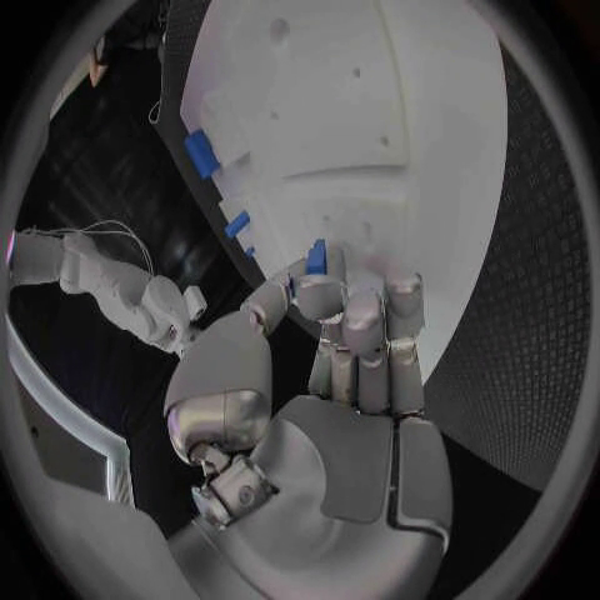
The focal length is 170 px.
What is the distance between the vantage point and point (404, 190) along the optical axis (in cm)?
8.1

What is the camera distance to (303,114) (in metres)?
0.085

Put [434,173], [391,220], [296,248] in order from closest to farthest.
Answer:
[434,173], [391,220], [296,248]

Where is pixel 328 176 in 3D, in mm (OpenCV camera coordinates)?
(19, -73, 114)

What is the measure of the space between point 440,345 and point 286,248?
199mm

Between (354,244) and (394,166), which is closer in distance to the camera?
(394,166)

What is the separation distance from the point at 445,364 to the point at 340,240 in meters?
0.152

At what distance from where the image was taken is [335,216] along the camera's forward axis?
124 mm

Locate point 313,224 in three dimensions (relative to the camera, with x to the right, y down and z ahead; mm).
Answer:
(9, -56, 152)

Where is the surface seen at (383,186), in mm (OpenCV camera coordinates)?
(49, -55, 90)

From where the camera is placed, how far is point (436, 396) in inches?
6.98

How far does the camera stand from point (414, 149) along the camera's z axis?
0.208 feet

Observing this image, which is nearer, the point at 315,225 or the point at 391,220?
the point at 391,220

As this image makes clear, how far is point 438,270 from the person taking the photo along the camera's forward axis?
9.3cm

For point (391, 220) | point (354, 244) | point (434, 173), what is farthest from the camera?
point (354, 244)

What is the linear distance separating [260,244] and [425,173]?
0.241 m

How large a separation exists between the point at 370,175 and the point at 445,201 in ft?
0.151

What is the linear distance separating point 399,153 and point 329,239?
85 mm

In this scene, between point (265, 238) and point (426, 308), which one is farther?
point (265, 238)

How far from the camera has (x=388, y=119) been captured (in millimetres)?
59

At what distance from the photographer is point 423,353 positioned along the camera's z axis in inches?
5.91

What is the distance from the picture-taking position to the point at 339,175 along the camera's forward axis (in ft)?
0.350

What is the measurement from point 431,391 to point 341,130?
255 mm
